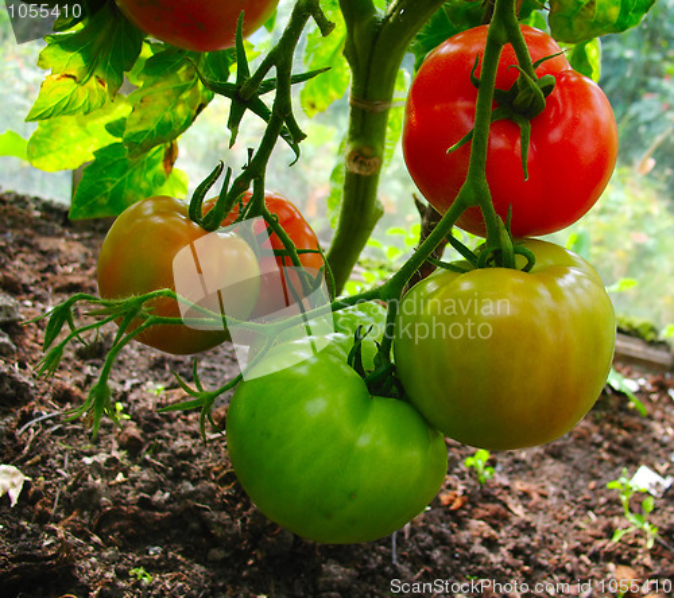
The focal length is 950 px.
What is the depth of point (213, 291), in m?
0.382
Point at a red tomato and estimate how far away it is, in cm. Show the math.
Location: (552, 144)
Edge pixels: (409, 96), (608, 179)
Apparent span = sqrt((608 - 409)^2 + (179 - 96)^2) = 216 px
Real span ≈ 8.2 cm
Distance from the camera = focal length * real span / apparent span = 950 * 8.2 / 216 = 36.1 cm
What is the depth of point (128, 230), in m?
0.389
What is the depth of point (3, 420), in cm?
50.0
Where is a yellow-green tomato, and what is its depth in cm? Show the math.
Location: (507, 348)
Edge pixels: (402, 380), (612, 315)
Apparent span = sqrt((612 - 402)^2 + (380 - 315)^2) = 220 px
Real span ≈ 7.5 cm
Distance from the camera = focal length * real span / apparent span = 950 * 7.5 / 220 = 32.4 cm
